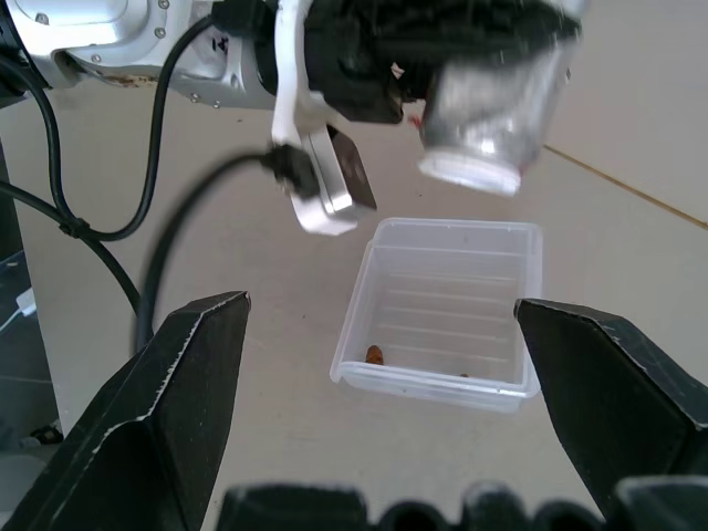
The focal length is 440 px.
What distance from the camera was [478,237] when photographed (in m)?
0.287

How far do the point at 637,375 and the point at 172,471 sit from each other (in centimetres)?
7.0

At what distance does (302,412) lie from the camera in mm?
252

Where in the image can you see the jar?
[492,111]

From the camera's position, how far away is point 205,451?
0.072m

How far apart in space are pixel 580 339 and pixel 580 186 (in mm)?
268

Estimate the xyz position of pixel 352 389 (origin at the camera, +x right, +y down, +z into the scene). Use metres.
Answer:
(0.002, 0.073, 0.254)

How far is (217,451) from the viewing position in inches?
3.07

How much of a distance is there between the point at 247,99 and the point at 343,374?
0.149 metres

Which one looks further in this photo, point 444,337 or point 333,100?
point 444,337

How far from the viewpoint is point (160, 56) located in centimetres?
18.0

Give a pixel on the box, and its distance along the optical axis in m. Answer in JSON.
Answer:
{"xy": [443, 315], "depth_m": 0.270}

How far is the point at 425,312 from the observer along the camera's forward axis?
0.273m

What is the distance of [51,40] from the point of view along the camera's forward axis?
7.04 inches

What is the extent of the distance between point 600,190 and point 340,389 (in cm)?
22.3

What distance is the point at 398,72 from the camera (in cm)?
15.8

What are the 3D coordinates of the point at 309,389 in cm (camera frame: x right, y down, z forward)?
(-2.4, 7.4, 25.9)

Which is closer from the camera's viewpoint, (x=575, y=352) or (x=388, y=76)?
(x=575, y=352)
